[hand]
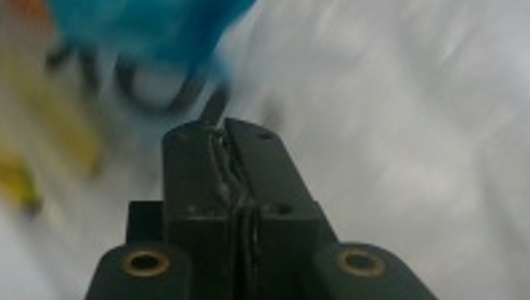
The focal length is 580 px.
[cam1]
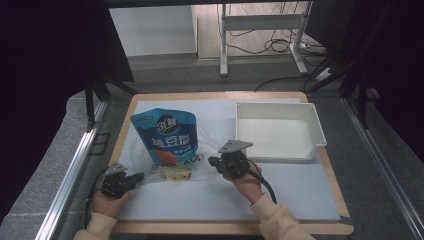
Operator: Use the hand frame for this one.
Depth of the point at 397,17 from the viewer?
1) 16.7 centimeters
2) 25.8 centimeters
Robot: 2
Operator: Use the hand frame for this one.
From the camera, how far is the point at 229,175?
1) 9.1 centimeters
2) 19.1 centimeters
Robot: 1
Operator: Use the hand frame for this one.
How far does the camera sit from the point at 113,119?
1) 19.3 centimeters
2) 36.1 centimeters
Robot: 1
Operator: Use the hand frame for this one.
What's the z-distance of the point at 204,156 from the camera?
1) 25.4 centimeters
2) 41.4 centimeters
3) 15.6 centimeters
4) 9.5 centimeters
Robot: 4
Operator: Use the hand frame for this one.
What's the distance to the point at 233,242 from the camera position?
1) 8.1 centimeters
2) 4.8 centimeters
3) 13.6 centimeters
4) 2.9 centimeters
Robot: 1
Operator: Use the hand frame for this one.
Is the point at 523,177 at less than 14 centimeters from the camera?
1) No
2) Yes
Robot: 1
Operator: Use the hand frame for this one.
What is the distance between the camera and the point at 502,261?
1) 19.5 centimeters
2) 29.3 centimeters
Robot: 1
